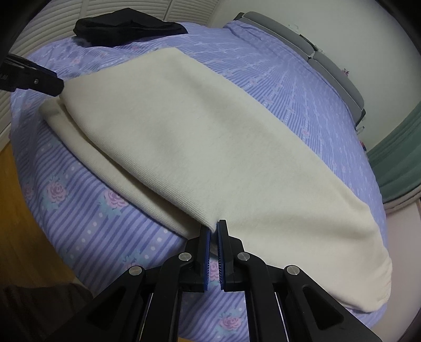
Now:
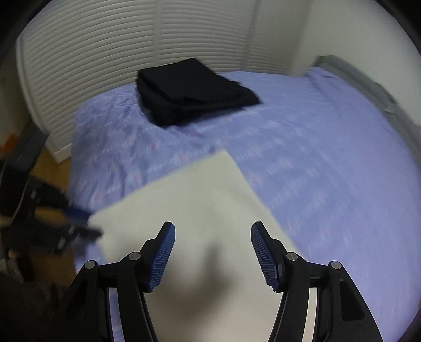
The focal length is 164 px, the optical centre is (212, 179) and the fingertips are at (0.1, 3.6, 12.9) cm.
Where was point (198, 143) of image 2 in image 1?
[141, 50]
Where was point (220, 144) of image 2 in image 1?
[162, 49]
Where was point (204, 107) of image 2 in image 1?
[145, 29]
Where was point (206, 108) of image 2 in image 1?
[147, 29]
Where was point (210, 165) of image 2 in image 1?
[159, 55]
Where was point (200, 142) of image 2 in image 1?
[143, 49]
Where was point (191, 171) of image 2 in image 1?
[143, 59]
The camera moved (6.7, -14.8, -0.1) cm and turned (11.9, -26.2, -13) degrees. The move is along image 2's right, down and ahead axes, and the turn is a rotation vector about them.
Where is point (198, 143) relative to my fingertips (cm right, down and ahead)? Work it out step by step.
Same point in image 1: (141, 50)
Lens distortion: too large to triangulate
Estimated depth ≈ 30.2 cm
Right of the camera ≈ -2.7 cm
Down from the camera ≈ -6.8 cm
Offset = (right, down, depth) − fingertips = (-2.7, -6.8, 30.2) − (0.1, 3.6, 12.9) = (-2.8, -10.4, 17.3) cm
If I closed now, would that point be between the fingertips? no
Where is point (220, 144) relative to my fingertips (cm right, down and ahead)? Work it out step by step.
Same point in image 1: (162, 49)
Lens distortion: too large to triangulate
Estimated depth ≈ 30.7 cm
Right of the camera ≈ 1.6 cm
Down from the camera ≈ -6.8 cm
Offset = (right, down, depth) − fingertips = (1.6, -6.8, 30.7) − (0.1, 3.6, 12.9) = (1.5, -10.4, 17.8) cm
If I closed now, would that point be between the fingertips? no
